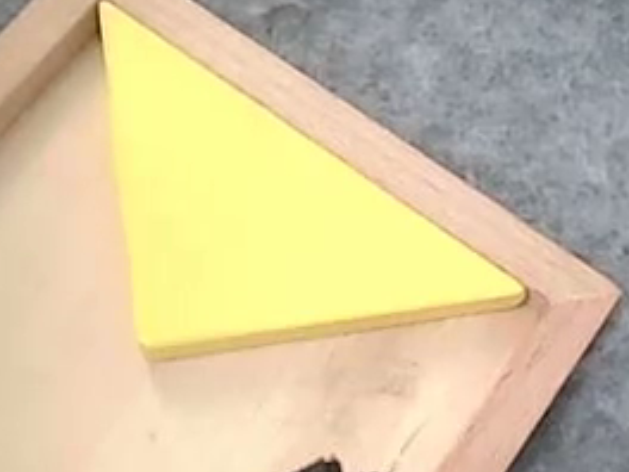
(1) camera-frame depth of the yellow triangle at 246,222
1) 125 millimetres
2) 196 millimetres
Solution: 2
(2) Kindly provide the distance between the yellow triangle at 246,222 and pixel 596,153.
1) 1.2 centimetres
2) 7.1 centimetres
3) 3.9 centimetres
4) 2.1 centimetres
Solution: 2
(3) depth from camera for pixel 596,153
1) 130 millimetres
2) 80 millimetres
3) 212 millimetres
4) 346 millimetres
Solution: 3
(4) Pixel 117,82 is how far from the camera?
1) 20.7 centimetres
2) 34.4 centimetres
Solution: 1
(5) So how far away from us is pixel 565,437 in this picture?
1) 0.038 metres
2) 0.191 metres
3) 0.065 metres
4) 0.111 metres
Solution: 2
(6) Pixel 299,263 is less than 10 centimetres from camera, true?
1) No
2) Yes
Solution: 1
